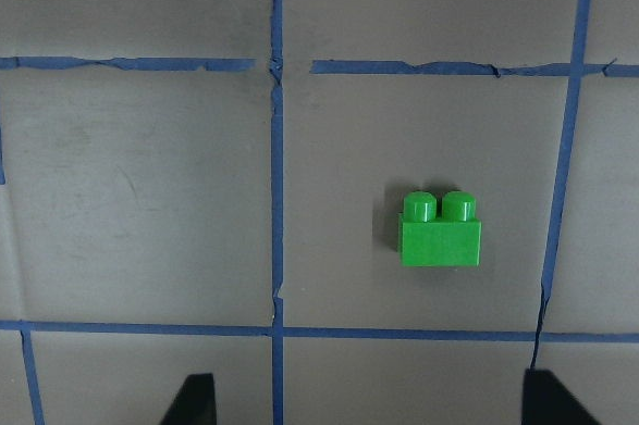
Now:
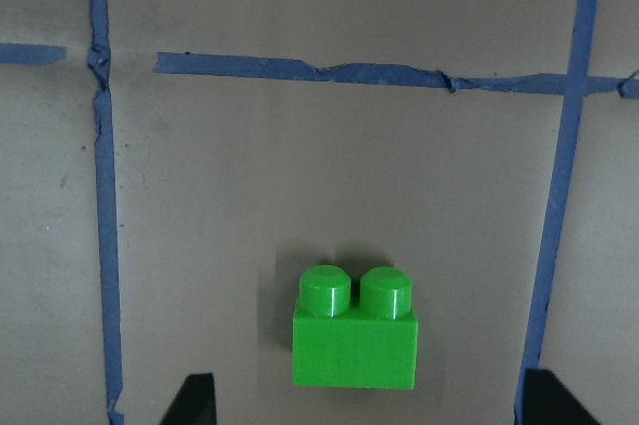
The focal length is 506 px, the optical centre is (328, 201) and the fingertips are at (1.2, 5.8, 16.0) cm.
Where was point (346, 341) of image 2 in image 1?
[436, 236]
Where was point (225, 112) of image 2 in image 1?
[354, 96]
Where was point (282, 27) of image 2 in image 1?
[391, 41]
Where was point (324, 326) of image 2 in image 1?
[422, 227]
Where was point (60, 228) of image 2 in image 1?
[246, 176]
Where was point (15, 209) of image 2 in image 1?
[217, 164]
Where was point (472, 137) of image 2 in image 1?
[511, 105]
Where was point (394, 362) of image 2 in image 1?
[466, 248]
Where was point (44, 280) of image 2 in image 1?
[234, 211]
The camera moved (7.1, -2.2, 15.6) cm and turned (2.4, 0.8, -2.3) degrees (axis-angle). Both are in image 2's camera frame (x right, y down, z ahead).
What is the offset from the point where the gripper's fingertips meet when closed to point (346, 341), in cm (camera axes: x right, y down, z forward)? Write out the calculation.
In image 1: (436, 236)
Lens distortion: small
With the camera's turn undone = (436, 236) rotated by (-2.4, -0.8, 2.3) degrees = (427, 261)
Shift in x = 427 - 346 = 81 px
Pixels from centre = 427 - 328 = 99 px
Depth = (focal length × move right - pixels from centre × move ahead) / shift = (506 × 7.1 - 99 × 15.6) / 81 = (3592.6 - 1544.4) / 81 = 2048.2 / 81 = 25.3 cm
Right of the camera = (x - centre x) × depth / focal length = (346 - 328) × 25.3 / 506 = 0.9 cm
Down from the camera = (y - centre y) × depth / focal length = (341 - 201) × 25.3 / 506 = 7.0 cm
Offset = (right, down, depth) - fingertips = (0.9, 7.0, 25.3) - (1.2, 5.8, 16.0) = (-0.3, 1.2, 9.3) cm
Is that point where the fingertips would close? no
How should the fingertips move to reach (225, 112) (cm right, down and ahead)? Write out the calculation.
In image 1: (354, 96)
Lens distortion: small
With the camera's turn undone = (354, 96) rotated by (-2.4, -0.8, 2.3) degrees = (350, 119)
Shift in x = 350 - 225 = 125 px
Pixels from centre = 350 - 328 = 22 px
Depth = (focal length × move right - pixels from centre × move ahead) / shift = (506 × 7.1 - 22 × 15.6) / 125 = (3592.6 - 343.2) / 125 = 3249.4 / 125 = 26.0 cm
Right of the camera = (x - centre x) × depth / focal length = (225 - 328) × 26.0 / 506 = -5.3 cm
Down from the camera = (y - centre y) × depth / focal length = (112 - 201) × 26.0 / 506 = -4.6 cm
Offset = (right, down, depth) - fingertips = (-5.3, -4.6, 26.0) - (1.2, 5.8, 16.0) = (-6.5, -10.4, 10.0) cm
Is that point where the fingertips would close? no
